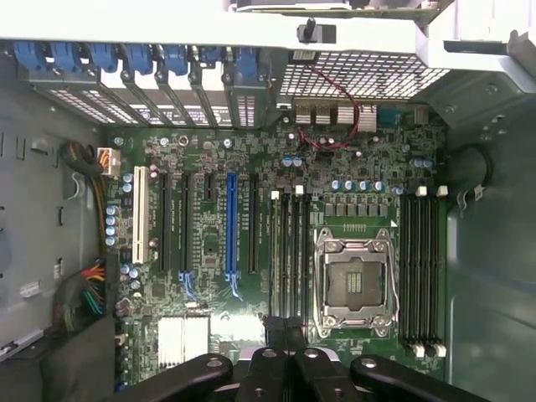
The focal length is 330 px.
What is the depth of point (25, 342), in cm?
20.6
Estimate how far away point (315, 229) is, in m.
0.315
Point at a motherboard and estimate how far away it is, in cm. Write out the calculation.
Position in the image: (237, 228)
Opposite edges: (110, 248), (445, 242)
Apparent size = sqrt((445 - 110)**2 + (248 - 242)**2) = 335 px
Real size ~ 32.1 cm
Distance = focal length * real size / apparent size = 330 * 32.1 / 335 = 31.6 cm
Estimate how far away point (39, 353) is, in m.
0.199
